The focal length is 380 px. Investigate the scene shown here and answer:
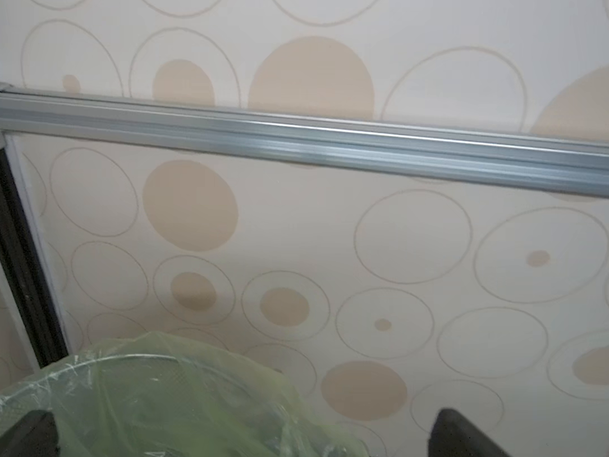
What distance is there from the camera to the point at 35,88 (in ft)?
1.060

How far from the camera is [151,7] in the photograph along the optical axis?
0.285 meters

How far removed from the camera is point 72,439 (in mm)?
280

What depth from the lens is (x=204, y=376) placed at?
27.5 cm

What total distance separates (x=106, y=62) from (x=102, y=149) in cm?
8.5

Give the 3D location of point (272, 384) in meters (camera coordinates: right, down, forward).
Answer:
(-0.024, 0.102, 0.268)

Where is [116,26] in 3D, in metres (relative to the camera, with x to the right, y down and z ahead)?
(-0.160, -0.161, 0.293)

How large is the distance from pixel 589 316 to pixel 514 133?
8.29 inches

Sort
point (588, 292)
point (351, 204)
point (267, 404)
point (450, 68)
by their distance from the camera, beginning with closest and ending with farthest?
point (267, 404) < point (450, 68) < point (351, 204) < point (588, 292)

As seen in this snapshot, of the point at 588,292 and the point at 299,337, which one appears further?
the point at 299,337

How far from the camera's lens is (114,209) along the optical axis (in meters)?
0.393

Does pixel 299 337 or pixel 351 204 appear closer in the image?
pixel 351 204

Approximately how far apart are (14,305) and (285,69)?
0.434 m

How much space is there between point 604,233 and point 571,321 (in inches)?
3.93

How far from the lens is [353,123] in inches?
12.37

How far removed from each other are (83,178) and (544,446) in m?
0.630

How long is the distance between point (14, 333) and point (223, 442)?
1.184 feet

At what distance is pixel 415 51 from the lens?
297 mm

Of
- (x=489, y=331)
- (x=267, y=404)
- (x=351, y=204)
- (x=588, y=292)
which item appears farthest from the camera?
(x=489, y=331)

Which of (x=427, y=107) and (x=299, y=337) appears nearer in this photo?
(x=427, y=107)

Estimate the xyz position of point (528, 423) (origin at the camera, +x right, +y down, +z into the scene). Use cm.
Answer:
(26.3, 21.9, 51.4)

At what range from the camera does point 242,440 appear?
0.269 metres

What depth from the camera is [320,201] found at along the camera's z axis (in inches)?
14.69
